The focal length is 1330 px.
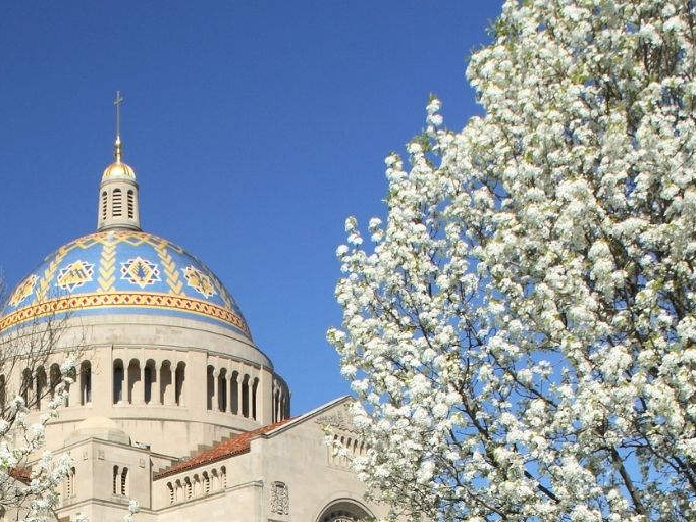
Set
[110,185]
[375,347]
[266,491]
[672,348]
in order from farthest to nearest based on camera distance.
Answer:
[110,185], [266,491], [375,347], [672,348]

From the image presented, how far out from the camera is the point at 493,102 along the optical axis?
52.0 ft

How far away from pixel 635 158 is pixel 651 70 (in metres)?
1.71

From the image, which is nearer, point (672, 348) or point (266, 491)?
point (672, 348)

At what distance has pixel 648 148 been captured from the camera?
1391 cm

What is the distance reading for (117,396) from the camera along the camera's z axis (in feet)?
156

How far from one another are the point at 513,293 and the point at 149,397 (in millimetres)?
34803

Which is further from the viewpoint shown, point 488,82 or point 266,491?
point 266,491

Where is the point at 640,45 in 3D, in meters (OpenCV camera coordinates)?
(3.29, -2.42, 15.13)

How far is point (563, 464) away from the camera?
1415 cm

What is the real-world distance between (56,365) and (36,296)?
16.8 feet

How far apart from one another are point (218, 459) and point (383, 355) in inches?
1048

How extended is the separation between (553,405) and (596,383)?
1.36 meters

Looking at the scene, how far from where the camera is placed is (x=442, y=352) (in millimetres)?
15456

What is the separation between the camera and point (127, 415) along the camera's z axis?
46.8 meters

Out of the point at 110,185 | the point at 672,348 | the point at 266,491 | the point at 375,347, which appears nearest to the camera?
the point at 672,348

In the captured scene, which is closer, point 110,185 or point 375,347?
point 375,347

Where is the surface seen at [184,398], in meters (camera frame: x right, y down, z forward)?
(-5.90, 4.96, 48.10)

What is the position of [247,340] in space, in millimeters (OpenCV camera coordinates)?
(-3958, 3099, 52203)

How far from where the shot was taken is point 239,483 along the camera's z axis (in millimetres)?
40532

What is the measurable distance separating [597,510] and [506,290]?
2.58 metres

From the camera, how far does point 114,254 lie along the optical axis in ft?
170

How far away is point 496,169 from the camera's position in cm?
1556
